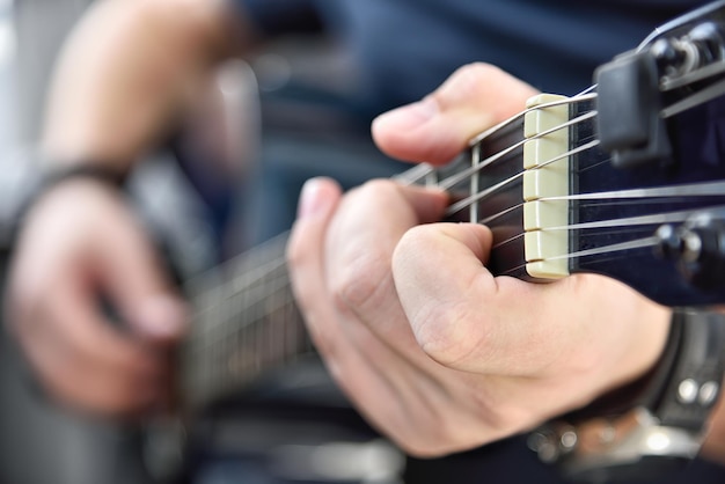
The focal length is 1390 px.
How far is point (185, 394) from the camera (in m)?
0.70
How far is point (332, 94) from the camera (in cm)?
63.5
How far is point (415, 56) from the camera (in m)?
0.56
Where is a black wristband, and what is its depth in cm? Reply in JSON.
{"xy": [59, 180], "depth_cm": 77.4}
